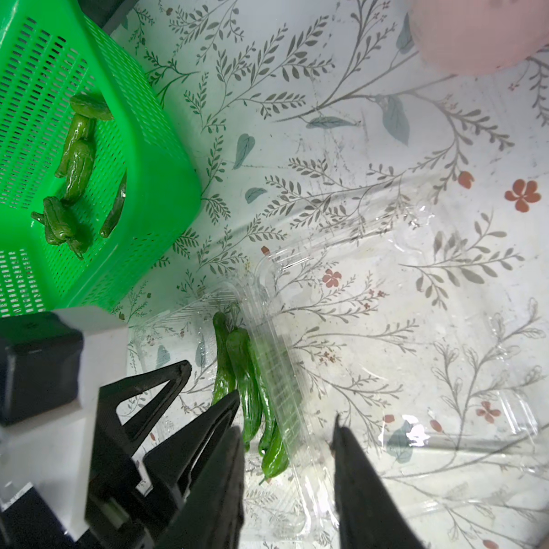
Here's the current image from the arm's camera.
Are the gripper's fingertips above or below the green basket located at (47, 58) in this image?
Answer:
below
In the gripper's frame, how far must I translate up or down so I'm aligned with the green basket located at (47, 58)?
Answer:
up: 12.9 centimeters
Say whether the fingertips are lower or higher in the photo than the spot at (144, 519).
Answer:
higher
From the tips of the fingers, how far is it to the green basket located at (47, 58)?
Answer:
around 42.9 centimeters
